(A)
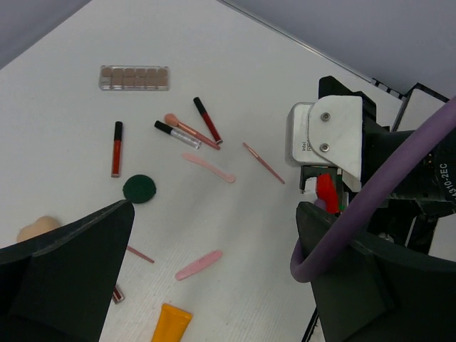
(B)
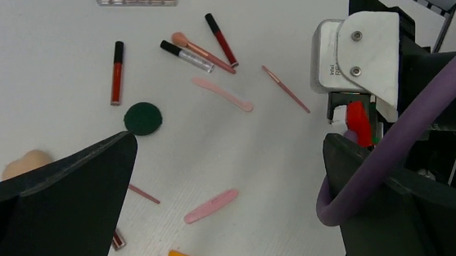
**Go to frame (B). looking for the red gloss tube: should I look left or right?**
left

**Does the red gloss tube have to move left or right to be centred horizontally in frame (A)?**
right

